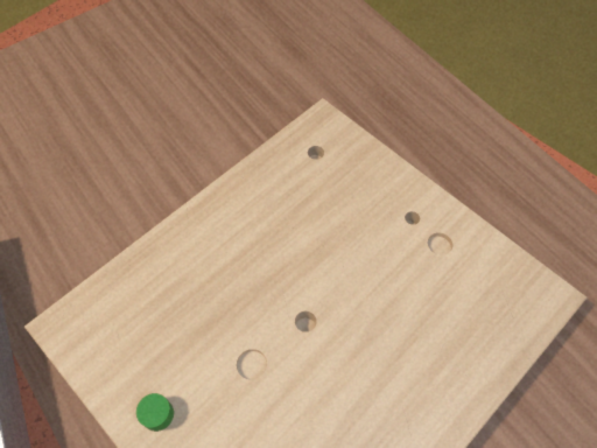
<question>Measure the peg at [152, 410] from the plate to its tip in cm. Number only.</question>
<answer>1</answer>
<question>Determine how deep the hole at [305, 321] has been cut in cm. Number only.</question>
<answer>1</answer>
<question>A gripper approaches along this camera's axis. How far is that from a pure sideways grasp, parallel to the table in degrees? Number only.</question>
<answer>61</answer>
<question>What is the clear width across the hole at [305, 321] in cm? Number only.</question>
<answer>1</answer>
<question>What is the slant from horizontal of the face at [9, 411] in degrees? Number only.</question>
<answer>90</answer>
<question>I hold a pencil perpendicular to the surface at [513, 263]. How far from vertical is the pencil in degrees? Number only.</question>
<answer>0</answer>
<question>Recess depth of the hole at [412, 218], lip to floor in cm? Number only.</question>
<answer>1</answer>
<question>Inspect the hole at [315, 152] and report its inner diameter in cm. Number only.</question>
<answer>1</answer>
